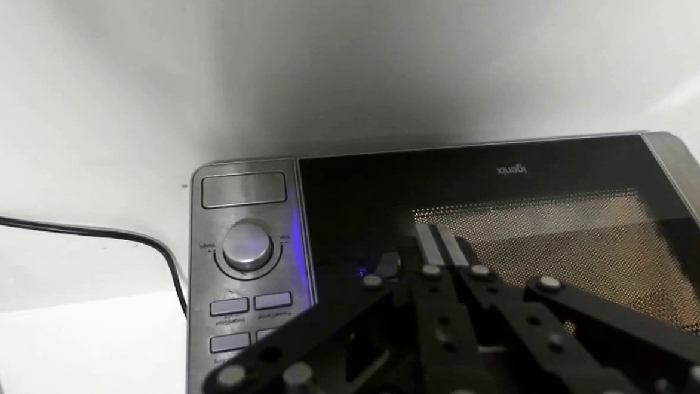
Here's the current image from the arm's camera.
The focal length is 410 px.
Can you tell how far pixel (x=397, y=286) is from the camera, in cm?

12.4 centimeters

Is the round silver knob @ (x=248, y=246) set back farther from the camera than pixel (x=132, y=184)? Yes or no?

no

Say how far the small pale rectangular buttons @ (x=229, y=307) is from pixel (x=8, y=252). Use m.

0.287 meters

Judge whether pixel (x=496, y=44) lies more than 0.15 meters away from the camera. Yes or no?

yes

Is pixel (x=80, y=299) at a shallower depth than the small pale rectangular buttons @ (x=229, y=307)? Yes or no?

no

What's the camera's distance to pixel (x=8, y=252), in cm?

39.3 centimeters

